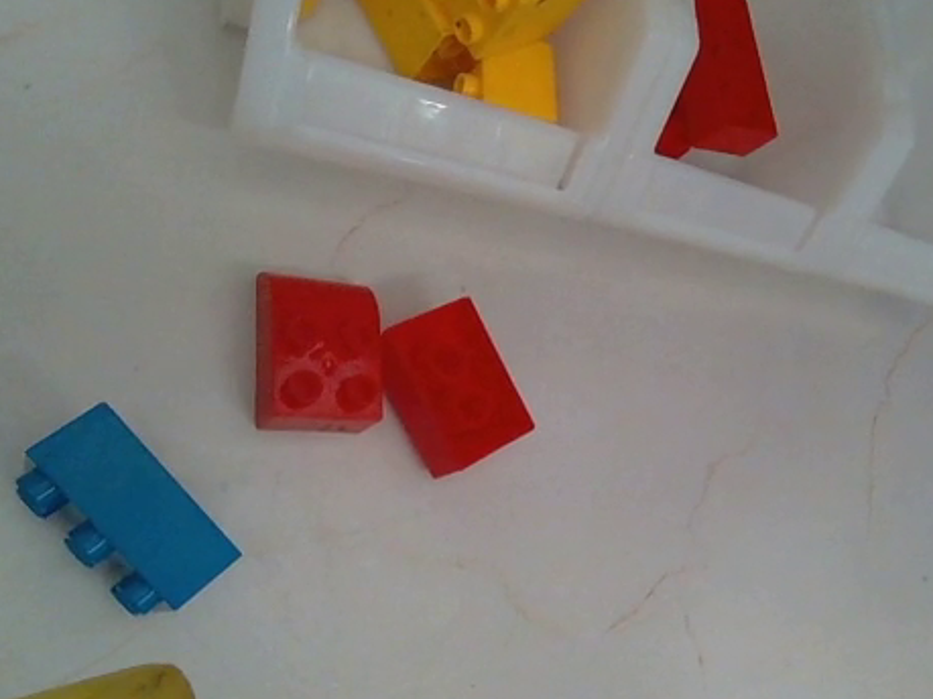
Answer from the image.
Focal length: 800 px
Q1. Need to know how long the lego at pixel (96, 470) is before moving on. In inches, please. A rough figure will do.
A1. Around 2 in, longest side.

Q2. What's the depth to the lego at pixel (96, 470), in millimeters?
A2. Looks like 178 mm.

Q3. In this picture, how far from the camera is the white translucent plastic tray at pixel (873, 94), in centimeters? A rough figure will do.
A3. Roughly 32 cm.

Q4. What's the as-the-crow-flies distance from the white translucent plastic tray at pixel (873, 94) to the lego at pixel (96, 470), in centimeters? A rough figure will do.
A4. Best guess: 30 cm.

